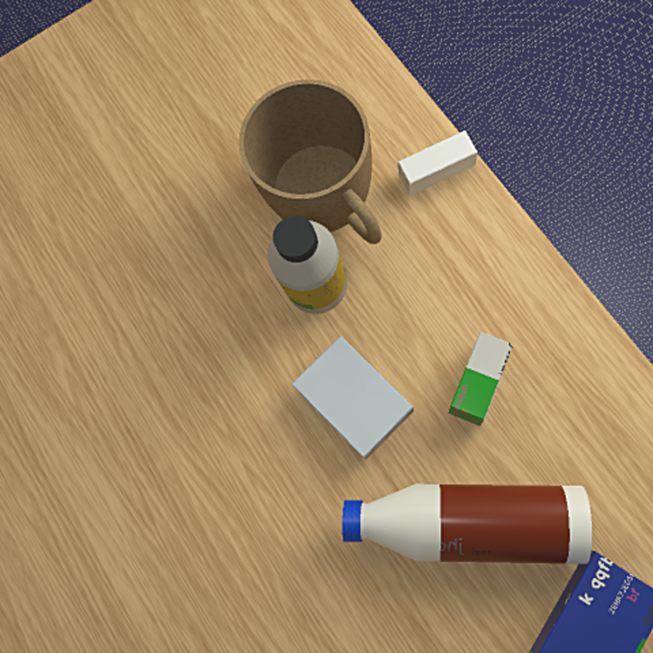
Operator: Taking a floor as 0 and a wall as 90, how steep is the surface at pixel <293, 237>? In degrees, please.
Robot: 0
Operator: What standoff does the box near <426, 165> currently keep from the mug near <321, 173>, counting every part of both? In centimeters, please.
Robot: 2.3
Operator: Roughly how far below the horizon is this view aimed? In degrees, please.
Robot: 74
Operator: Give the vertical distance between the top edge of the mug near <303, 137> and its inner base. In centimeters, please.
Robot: 8.5
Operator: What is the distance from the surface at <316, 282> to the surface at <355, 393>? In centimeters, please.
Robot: 9.3
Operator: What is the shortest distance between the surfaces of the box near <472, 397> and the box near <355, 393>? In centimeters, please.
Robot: 2.7
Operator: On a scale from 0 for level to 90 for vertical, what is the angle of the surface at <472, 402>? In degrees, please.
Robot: 0
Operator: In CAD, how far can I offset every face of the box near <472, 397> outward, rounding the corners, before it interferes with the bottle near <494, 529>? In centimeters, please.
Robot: 4.6
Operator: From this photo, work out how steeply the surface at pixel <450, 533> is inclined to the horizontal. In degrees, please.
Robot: 16
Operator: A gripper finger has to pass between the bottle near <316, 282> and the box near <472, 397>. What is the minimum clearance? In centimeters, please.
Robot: 11.6
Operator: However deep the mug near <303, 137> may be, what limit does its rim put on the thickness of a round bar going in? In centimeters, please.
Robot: 9.2
